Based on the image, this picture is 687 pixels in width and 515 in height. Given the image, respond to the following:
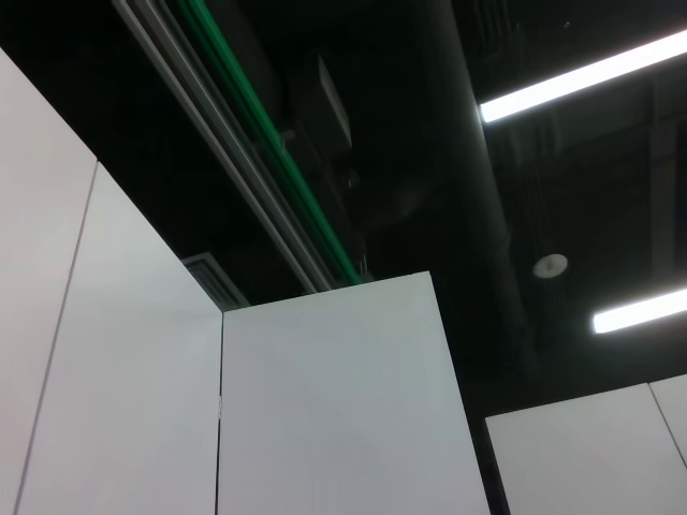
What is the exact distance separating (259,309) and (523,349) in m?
3.02

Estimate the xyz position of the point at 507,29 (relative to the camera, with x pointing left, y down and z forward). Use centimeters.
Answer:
(-67.1, -91.1, 259.0)

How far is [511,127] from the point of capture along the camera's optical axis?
9.141 feet

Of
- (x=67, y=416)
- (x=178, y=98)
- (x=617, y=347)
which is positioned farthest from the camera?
(x=617, y=347)

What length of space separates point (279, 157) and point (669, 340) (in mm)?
3087

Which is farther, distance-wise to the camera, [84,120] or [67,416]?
[84,120]

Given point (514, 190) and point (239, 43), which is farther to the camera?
point (514, 190)

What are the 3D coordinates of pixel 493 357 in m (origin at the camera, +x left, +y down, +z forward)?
(-1.012, 0.627, 4.233)

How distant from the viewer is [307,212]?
103.39 inches

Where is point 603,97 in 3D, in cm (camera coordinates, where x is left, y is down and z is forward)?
(-111.9, -68.8, 276.4)

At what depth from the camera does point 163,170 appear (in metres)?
2.53

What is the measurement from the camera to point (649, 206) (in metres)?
3.59

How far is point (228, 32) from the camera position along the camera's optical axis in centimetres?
212.1

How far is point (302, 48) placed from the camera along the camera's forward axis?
242.6 centimetres

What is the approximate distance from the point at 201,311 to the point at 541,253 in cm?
304.7

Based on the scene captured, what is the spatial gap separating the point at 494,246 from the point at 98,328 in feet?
8.24

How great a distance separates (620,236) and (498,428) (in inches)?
101.97

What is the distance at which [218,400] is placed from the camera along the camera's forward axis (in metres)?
1.07

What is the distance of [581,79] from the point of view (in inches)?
102.20

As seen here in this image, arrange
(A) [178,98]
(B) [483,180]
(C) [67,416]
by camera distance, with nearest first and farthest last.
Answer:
(C) [67,416] → (A) [178,98] → (B) [483,180]

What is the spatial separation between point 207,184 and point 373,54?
0.81m

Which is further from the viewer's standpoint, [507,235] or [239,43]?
[507,235]

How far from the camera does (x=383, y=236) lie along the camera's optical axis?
10.975ft
